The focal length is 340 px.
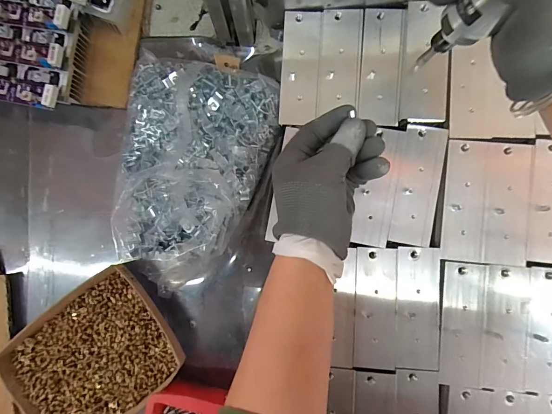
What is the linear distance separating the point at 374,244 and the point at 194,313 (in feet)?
0.722

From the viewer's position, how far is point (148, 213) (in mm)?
393

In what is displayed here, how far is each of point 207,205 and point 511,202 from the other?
31.9 cm

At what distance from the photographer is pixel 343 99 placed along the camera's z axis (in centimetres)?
37.3

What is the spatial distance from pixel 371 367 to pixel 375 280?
9.0 centimetres

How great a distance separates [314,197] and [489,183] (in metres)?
0.219

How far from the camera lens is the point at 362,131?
286 millimetres

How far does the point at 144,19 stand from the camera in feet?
1.315

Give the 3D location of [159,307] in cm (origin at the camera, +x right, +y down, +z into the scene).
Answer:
(-13.2, 11.4, 38.2)

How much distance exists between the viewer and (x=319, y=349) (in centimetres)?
27.0

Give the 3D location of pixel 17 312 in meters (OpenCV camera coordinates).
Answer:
(-0.309, 0.126, 0.394)

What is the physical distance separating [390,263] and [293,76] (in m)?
0.223

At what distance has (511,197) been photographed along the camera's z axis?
37.0cm

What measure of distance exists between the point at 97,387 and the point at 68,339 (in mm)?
63

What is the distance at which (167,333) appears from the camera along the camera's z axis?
363 mm

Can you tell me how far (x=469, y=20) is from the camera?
0.239 metres

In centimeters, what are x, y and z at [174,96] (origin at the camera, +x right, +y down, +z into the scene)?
(-10.6, -11.4, 35.1)

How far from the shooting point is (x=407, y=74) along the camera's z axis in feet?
1.209
